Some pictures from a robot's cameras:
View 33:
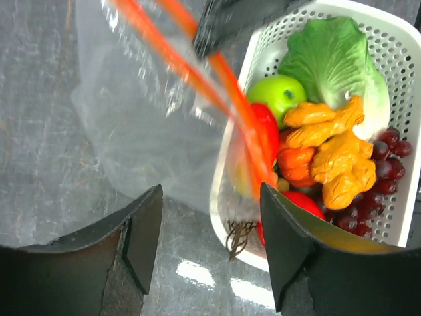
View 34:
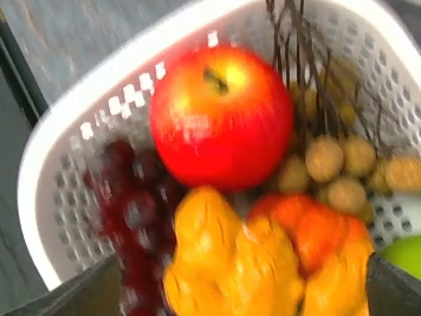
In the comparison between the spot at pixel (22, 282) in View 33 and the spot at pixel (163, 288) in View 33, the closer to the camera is the spot at pixel (22, 282) in View 33.
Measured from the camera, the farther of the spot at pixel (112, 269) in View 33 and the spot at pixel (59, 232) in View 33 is the spot at pixel (59, 232) in View 33.
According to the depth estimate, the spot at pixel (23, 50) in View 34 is 375 millimetres from the camera.
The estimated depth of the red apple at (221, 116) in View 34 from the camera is 234 millimetres.
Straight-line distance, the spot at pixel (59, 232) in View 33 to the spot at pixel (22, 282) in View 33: 391 millimetres.
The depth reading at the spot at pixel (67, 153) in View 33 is 394 millimetres.
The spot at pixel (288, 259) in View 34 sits 232 millimetres from the camera.
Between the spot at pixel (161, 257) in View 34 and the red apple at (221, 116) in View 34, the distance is 92 millimetres.
